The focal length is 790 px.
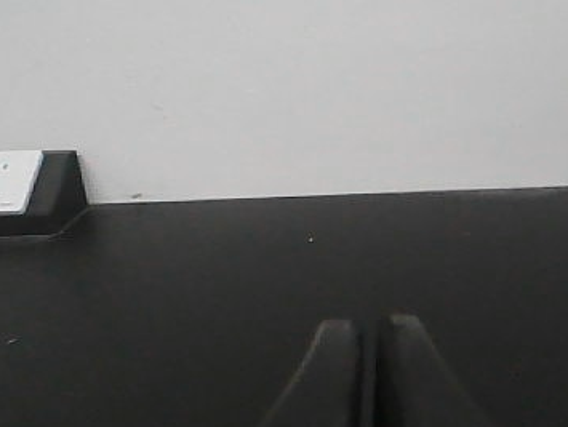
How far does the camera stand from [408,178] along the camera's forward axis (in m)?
0.89

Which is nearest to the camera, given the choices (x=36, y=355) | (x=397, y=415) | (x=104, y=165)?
(x=397, y=415)

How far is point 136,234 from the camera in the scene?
2.802 feet

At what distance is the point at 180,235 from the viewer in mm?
837

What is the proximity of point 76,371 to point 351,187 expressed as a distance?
40.0 centimetres

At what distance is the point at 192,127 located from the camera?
90.6 centimetres

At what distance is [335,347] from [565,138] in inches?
32.08

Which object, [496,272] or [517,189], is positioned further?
[517,189]

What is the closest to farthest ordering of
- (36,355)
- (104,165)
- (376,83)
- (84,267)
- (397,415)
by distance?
(397,415) → (36,355) → (84,267) → (376,83) → (104,165)

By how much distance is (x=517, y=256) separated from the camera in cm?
71.0

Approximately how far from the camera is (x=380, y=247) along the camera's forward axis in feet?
2.50

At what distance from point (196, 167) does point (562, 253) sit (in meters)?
0.43

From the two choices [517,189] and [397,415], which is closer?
[397,415]

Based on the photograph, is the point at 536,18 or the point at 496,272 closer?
the point at 496,272

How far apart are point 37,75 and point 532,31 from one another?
546mm

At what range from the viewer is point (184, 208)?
91.1 cm

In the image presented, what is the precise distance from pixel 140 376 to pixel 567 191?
0.51 metres

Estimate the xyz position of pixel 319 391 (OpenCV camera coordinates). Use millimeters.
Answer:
(4, 21, 93)

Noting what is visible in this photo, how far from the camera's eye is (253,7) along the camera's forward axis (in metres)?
0.84

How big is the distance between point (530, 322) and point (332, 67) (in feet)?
1.24

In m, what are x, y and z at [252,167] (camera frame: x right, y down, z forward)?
(-0.036, -0.054, 0.915)

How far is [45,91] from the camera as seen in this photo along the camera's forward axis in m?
0.92

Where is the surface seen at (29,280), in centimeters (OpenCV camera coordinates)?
(-23.5, 6.2, 77.3)
